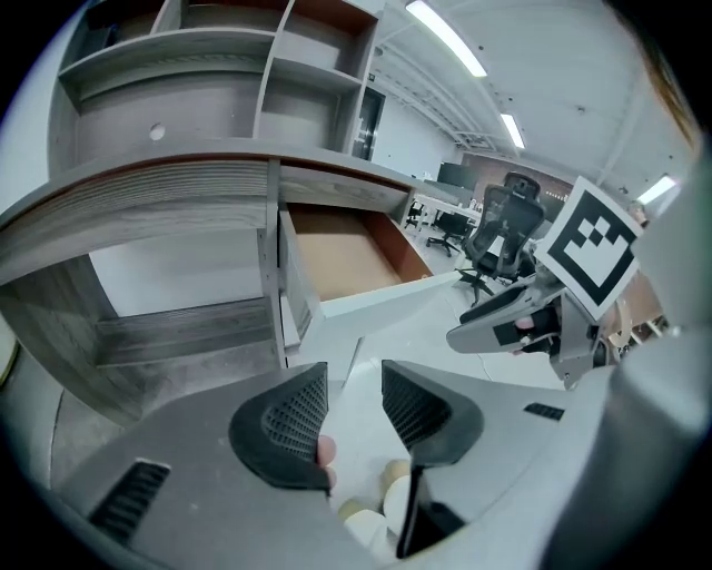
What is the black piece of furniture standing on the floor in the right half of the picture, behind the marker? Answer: It is an office chair.
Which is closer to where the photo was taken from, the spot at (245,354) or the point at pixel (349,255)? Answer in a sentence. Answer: Pretty sure it's the point at pixel (349,255).
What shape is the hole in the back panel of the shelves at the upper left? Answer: Round
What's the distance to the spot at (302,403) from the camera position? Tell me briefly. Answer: Somewhere near 7.9 centimeters.
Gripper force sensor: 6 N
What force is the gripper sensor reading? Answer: 6 N
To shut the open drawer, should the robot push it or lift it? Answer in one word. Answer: Push
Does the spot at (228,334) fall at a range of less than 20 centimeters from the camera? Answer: No
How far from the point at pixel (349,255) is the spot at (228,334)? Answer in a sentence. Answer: It's about 42.3 centimeters.
